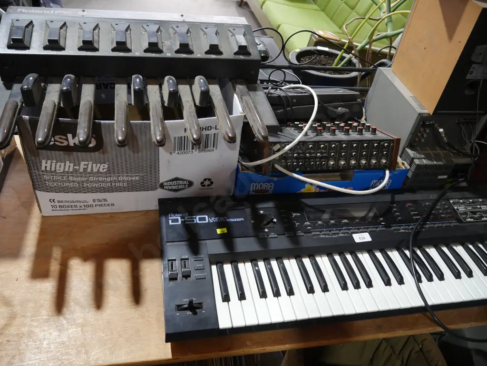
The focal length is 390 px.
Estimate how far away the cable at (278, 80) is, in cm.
117.1
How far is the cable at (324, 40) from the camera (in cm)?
119.4
